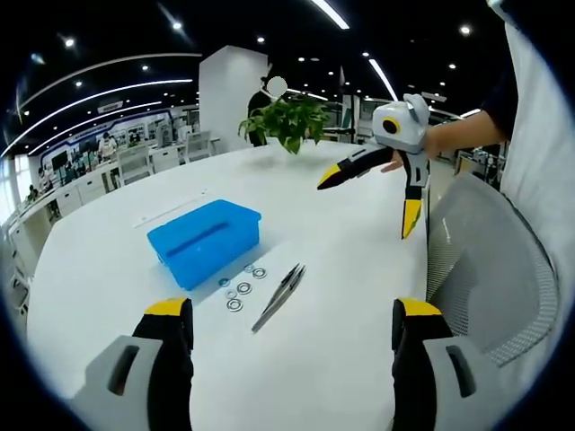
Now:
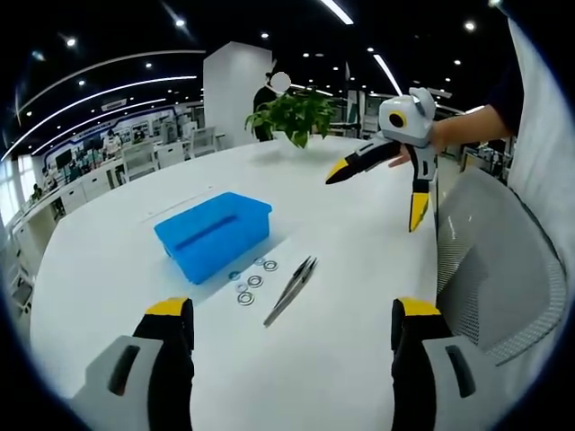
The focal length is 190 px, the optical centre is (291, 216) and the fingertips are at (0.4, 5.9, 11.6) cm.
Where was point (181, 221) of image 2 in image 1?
[173, 228]
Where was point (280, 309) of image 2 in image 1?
[268, 316]
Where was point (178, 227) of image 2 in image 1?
[170, 234]
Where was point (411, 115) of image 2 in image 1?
[405, 121]
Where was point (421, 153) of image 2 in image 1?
[414, 159]
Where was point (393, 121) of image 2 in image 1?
[387, 128]
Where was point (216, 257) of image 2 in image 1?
[206, 264]
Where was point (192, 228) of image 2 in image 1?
[184, 235]
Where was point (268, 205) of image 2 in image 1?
[258, 213]
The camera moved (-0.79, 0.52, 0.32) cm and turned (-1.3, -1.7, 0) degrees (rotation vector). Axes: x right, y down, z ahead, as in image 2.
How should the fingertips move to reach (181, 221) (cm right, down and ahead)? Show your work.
In image 1: (173, 228)
Lens distortion: too large to triangulate
Estimated depth ≈ 28.7 cm
Right of the camera ≈ -18.9 cm
Down from the camera ≈ 0.9 cm
Offset = (right, down, depth) - fingertips = (-18.9, 0.9, 28.7) - (0.4, 5.9, 11.6) = (-19.3, -5.0, 17.1) cm
If I closed now, would that point be between the fingertips? no
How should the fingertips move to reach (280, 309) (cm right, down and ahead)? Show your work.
In image 1: (268, 316)
Lens distortion: small
With the camera's turn undone = (268, 316) rotated by (1.3, 1.7, 0) degrees = (274, 310)
Disparity in x = 274 - 280 = -6 px, too small to triangulate
Estimated depth ≈ 19.5 cm
Right of the camera ≈ -1.2 cm
Down from the camera ≈ 10.5 cm
Offset = (right, down, depth) - fingertips = (-1.2, 10.5, 19.5) - (0.4, 5.9, 11.6) = (-1.6, 4.6, 7.9) cm
If I closed now, would that point be between the fingertips? no
